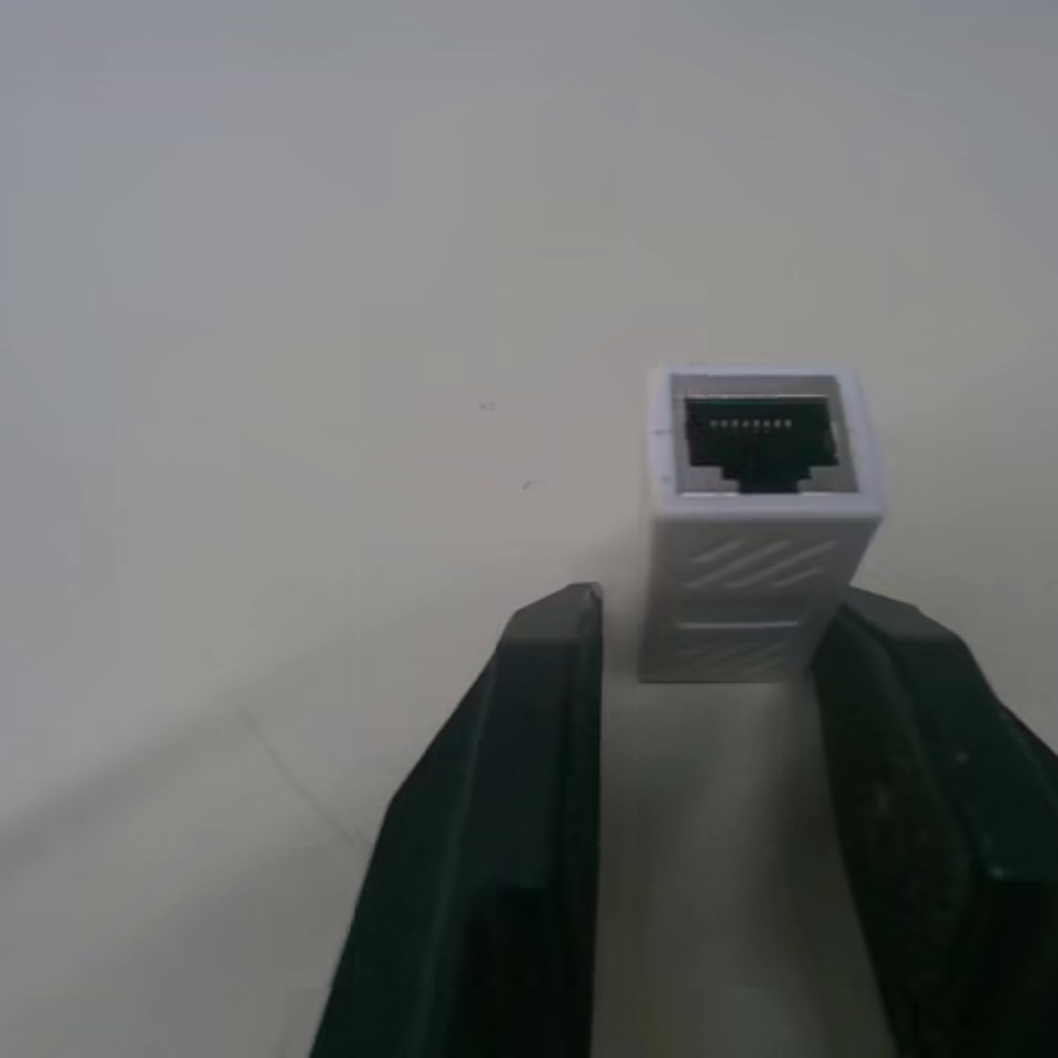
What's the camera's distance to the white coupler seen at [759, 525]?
7.9 cm

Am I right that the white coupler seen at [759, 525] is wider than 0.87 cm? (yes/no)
Yes

